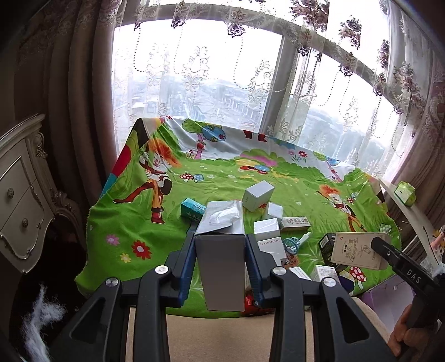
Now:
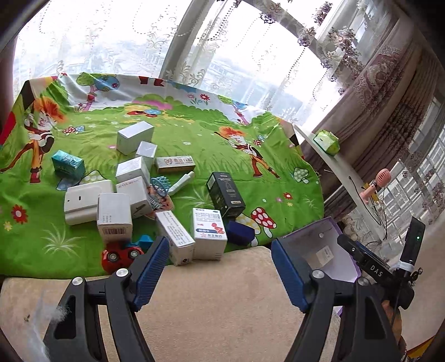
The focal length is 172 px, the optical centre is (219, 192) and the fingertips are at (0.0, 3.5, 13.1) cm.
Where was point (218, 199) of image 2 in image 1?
[329, 257]
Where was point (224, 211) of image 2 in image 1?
[334, 267]
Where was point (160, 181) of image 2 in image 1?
[294, 241]
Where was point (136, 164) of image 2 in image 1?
[274, 225]
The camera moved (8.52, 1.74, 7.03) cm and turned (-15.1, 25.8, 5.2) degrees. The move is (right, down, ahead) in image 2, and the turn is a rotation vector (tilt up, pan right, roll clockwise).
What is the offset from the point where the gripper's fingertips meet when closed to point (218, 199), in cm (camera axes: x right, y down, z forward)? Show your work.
Match in image 1: (329, 257)
Lens distortion: too large to triangulate
Depth by eye ≈ 30.4 cm
Right of the camera = (x − centre x) × depth / focal length = (218 − 219) × 30.4 / 172 = -0.2 cm
Down from the camera = (y − centre y) × depth / focal length = (199 − 192) × 30.4 / 172 = 1.2 cm
Offset = (right, down, depth) − fingertips = (-0.2, 1.2, 30.4) − (0.0, 3.5, 13.1) = (-0.2, -2.3, 17.3) cm
Would the fingertips close on that exact spot? no
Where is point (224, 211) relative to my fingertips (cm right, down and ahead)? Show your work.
Match in image 1: (334, 267)
Lens distortion: too large to triangulate
Depth by eye ≈ 28.8 cm
Right of the camera = (x − centre x) × depth / focal length = (224 − 219) × 28.8 / 172 = 0.8 cm
Down from the camera = (y − centre y) × depth / focal length = (211 − 192) × 28.8 / 172 = 3.2 cm
Offset = (right, down, depth) − fingertips = (0.8, 3.2, 28.8) − (0.0, 3.5, 13.1) = (0.8, -0.3, 15.7) cm
Would the fingertips close on that exact spot? no
